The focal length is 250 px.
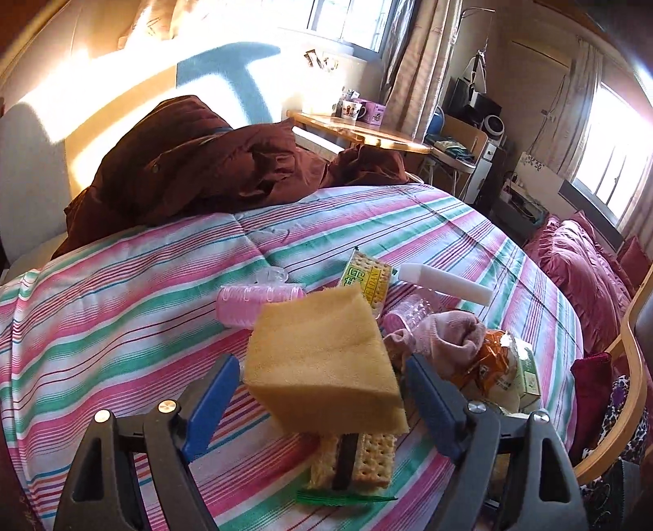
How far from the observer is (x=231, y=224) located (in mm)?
280

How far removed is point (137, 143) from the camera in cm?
22.3

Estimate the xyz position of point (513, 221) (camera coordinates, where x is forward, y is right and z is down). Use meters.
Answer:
(1.815, 1.826, -0.614)

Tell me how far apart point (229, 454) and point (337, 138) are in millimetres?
964

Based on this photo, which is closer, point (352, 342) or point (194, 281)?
point (352, 342)

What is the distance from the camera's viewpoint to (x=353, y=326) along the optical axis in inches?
4.78

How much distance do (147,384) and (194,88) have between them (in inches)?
31.15

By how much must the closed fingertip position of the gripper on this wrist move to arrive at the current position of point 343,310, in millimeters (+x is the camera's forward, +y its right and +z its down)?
(2, 12, -22)

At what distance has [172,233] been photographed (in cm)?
24.8

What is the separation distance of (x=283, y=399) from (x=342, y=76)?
1262mm

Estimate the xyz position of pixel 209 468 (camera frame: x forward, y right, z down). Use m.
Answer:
(0.112, -0.068, 0.111)

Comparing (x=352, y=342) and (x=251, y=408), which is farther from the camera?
(x=251, y=408)

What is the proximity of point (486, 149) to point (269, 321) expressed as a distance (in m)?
2.19

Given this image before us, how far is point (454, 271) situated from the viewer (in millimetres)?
314

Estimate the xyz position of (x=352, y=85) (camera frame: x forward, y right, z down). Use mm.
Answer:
(1031, 171, -1081)

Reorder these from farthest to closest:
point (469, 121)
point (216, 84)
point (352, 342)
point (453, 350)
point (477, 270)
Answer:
point (469, 121), point (216, 84), point (477, 270), point (453, 350), point (352, 342)

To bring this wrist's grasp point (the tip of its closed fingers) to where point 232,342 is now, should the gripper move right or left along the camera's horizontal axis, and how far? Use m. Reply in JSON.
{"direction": "left", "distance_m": 0.068}

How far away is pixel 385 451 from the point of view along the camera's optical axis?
127 millimetres

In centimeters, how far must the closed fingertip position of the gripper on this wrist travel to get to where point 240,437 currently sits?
8.0

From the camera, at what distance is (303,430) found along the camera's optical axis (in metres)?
0.13

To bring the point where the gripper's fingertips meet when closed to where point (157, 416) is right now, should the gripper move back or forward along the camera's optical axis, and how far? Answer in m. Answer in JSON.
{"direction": "back", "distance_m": 0.070}

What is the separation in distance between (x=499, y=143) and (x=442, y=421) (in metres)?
2.56

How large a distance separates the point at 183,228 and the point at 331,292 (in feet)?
0.70

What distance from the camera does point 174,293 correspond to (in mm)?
195

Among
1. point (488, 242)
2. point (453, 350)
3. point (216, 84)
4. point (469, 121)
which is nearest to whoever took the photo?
point (453, 350)

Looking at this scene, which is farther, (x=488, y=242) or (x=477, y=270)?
(x=488, y=242)

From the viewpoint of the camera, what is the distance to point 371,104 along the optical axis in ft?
3.25
